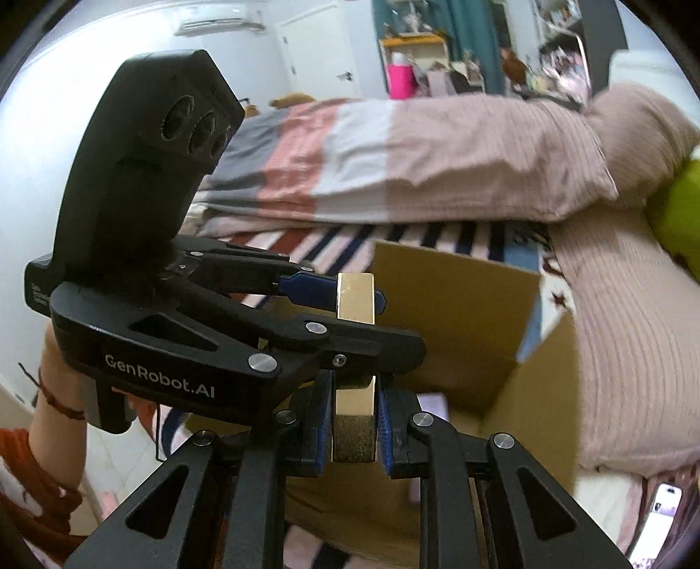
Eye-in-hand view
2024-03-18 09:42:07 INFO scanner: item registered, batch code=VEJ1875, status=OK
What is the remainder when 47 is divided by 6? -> The remainder is 5, because 6 times 7 is 42.
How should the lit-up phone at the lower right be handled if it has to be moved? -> Grip it gently by its edges and avoid pressing on the screen.
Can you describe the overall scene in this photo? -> The view shows a bedroom with a bed covered in striped bedding and pillows, and an open carton resting on it. A black gripping device reaches in from the left, and another pair of jaws at the bottom holds a small gold-coloured block. A white door, a teal curtain and shelves of belongings are in the background.
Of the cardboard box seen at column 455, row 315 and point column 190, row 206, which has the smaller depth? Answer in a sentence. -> That's the cardboard box seen at column 455, row 315.
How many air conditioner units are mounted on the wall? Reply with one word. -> One
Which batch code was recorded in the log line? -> Batch code VEJ1875
